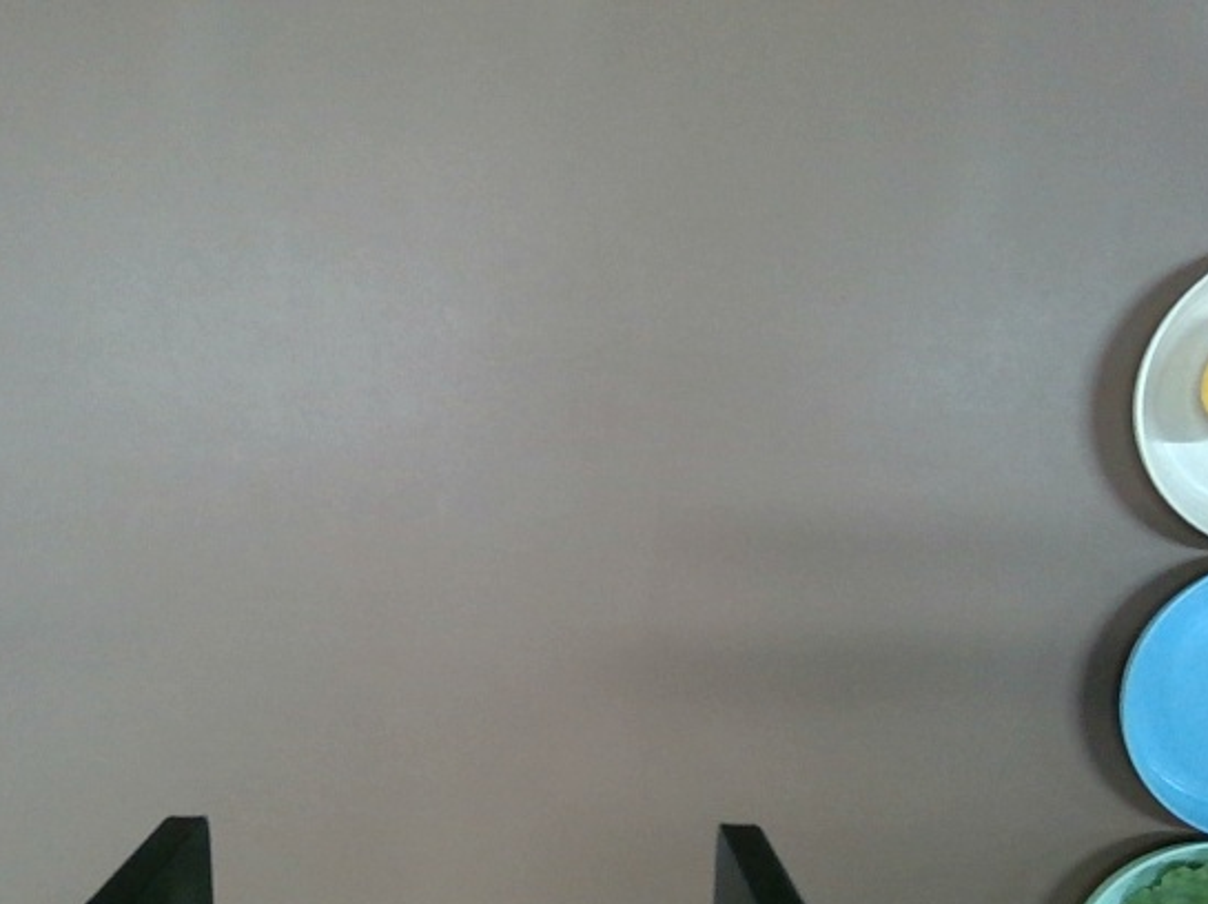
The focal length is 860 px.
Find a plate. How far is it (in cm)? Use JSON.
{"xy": [1173, 663], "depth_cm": 57.1}
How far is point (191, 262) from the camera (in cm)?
58.4
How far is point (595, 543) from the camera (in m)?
0.59
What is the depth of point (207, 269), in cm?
58.4
